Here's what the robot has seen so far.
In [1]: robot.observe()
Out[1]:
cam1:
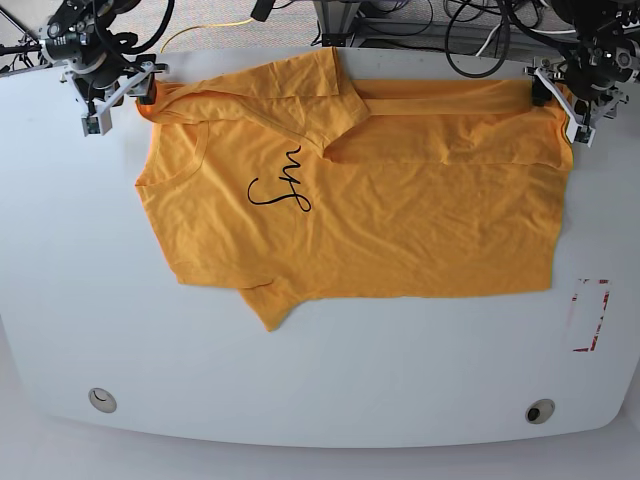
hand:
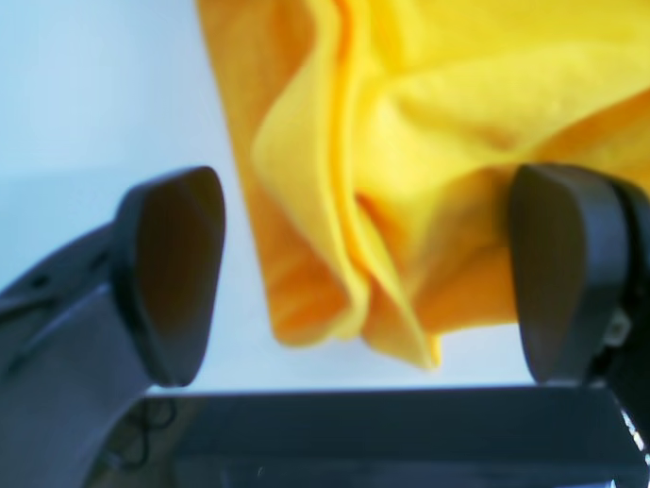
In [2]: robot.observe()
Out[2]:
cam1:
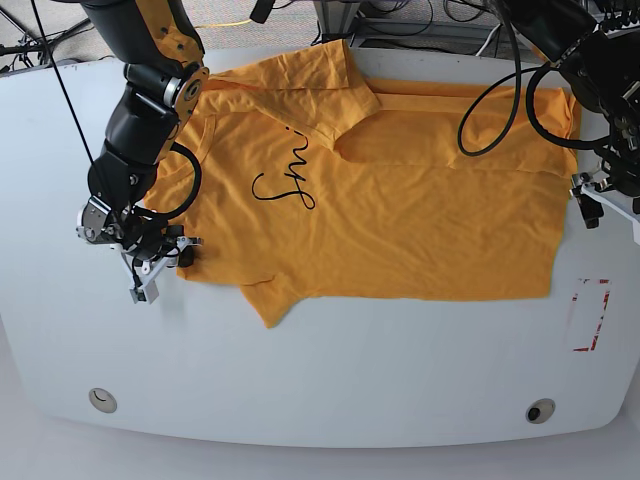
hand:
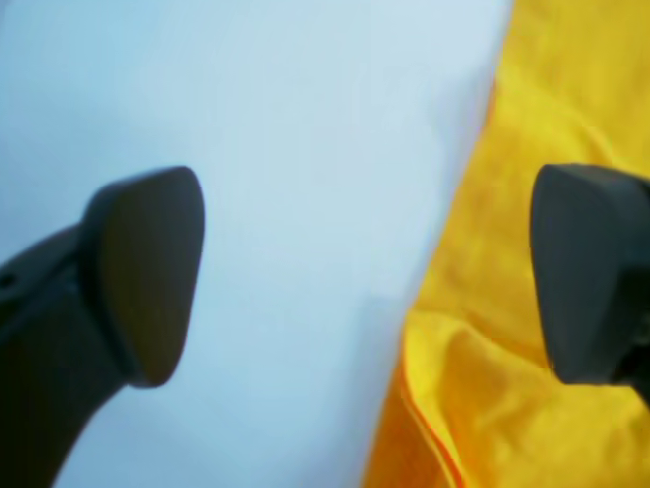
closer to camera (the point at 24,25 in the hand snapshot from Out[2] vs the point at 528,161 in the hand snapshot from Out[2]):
The point at 528,161 in the hand snapshot from Out[2]
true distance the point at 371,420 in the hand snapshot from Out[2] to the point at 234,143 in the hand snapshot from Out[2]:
0.159 m
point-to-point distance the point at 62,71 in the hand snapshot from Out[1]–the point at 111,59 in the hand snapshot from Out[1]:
0.014 m
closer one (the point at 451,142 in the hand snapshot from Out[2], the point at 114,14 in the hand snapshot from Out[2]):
The point at 451,142 in the hand snapshot from Out[2]
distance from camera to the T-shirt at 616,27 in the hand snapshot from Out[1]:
0.088 m
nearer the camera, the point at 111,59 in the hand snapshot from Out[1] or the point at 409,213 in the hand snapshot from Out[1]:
The point at 409,213 in the hand snapshot from Out[1]
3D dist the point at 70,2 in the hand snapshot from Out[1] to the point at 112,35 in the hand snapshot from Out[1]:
0.012 m
